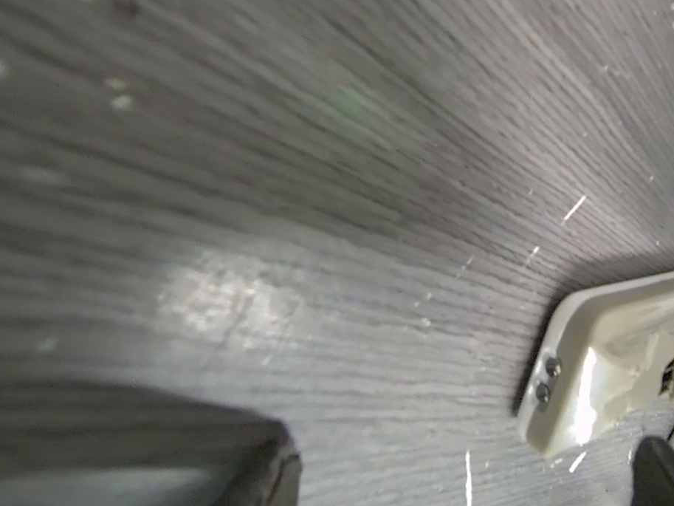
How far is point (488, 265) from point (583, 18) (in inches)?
2.27

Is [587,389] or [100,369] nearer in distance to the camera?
[100,369]

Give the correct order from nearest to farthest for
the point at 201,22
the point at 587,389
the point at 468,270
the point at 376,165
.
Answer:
the point at 201,22
the point at 376,165
the point at 468,270
the point at 587,389

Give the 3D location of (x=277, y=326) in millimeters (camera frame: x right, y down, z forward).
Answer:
(-9, 11, 92)

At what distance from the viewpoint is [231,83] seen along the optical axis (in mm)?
69

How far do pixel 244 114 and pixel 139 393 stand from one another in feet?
0.137

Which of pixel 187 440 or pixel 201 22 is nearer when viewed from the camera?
pixel 201 22

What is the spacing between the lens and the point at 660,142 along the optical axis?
0.136 meters

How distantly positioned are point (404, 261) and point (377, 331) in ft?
0.049

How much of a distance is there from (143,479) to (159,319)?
0.028 m

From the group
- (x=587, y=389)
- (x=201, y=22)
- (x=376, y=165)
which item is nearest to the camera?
(x=201, y=22)

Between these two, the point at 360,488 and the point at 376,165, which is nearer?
the point at 376,165

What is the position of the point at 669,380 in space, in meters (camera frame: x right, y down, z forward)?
(0.119, 0.044, 0.162)

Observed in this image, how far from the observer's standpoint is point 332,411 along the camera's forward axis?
110mm

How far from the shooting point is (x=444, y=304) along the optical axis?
0.114 m

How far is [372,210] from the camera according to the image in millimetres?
91

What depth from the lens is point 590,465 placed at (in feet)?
0.744

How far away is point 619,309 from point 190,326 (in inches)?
4.48

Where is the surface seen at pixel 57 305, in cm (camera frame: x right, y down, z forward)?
(-3.3, 0.5, 7.3)

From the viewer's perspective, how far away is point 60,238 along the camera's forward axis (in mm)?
69

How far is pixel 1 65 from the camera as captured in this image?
0.058m

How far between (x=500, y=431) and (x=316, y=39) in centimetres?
13.2

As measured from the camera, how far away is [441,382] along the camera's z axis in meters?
0.127
